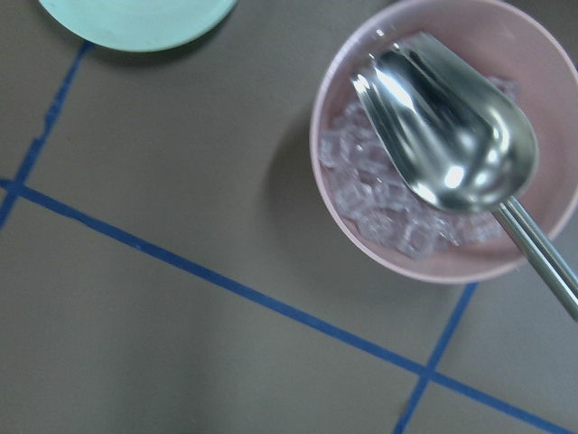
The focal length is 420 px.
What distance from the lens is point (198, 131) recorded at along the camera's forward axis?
0.35 meters

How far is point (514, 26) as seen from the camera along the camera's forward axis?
11.67 inches

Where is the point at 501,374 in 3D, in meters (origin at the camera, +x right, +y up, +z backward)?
(0.199, -0.150, -0.393)

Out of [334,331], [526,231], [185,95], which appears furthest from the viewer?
[334,331]

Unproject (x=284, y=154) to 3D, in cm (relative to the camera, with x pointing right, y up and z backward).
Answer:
(-0.5, 5.3, -35.9)

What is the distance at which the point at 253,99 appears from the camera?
13.90 inches

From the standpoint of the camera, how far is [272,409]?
0.37 meters

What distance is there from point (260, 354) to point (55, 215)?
0.21m

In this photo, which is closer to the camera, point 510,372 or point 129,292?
point 129,292

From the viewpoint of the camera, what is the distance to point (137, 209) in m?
0.35

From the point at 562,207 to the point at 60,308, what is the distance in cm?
40.5

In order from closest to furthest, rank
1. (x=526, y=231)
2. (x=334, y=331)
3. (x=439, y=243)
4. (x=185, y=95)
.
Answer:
(x=526, y=231), (x=439, y=243), (x=185, y=95), (x=334, y=331)

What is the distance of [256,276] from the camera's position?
0.36 meters

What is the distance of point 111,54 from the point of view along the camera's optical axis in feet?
1.11

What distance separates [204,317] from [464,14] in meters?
0.31

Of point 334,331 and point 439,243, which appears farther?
point 334,331

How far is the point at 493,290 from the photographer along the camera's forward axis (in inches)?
15.18

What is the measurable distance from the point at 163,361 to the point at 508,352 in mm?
316

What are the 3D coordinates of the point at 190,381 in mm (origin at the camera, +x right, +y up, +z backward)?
(-87, -144, -365)

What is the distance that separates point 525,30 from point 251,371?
0.34 m

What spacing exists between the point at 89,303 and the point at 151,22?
0.24m

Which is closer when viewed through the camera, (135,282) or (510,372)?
(135,282)

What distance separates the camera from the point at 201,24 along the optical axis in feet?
1.12
